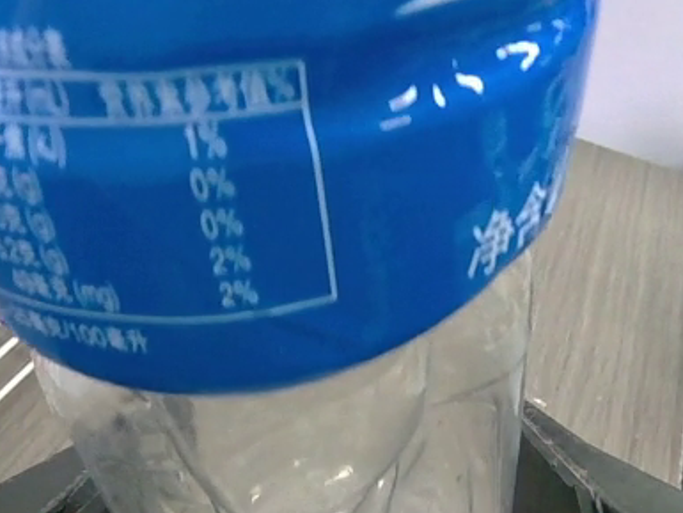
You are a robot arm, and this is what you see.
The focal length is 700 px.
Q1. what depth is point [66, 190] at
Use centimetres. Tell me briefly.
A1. In this image, the depth of point [66, 190] is roughly 5.2 cm.

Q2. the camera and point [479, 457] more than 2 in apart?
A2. Yes.

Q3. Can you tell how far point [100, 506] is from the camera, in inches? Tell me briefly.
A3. Measured from the camera, point [100, 506] is 3.5 in away.

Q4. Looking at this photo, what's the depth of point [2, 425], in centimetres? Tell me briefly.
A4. From the viewpoint of this photo, point [2, 425] is 39.4 cm away.

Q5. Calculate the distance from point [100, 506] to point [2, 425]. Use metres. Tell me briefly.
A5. The direct distance between point [100, 506] and point [2, 425] works out to 0.350 m.

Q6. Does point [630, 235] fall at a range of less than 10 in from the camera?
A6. No.

